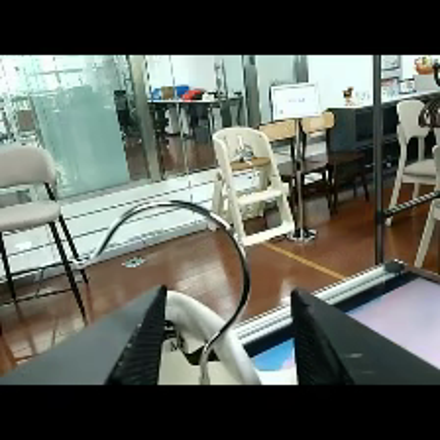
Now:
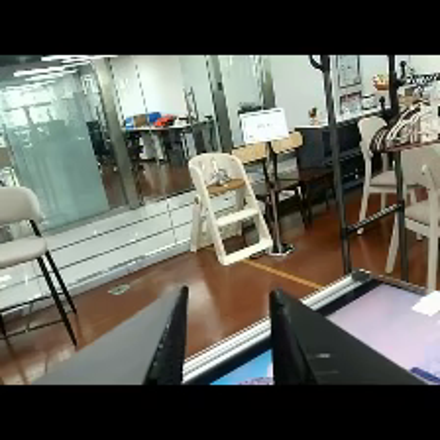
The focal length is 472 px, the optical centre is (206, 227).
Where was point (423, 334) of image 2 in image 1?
out of view
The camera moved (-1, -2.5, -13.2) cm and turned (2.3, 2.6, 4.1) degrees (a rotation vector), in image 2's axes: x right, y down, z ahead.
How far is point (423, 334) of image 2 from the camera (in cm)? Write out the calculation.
Same point in image 1: out of view, so can't triangulate
Estimated depth ≈ 110.8 cm
